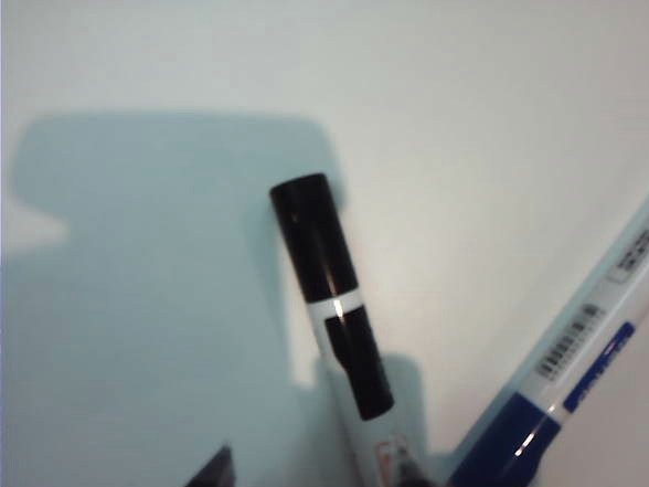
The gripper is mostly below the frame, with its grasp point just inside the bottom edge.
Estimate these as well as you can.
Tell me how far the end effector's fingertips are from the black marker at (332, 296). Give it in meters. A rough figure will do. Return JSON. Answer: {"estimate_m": 0.04}
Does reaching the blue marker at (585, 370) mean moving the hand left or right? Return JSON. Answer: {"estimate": "right"}
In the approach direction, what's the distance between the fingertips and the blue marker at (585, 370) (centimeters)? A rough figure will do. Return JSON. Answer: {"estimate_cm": 4}
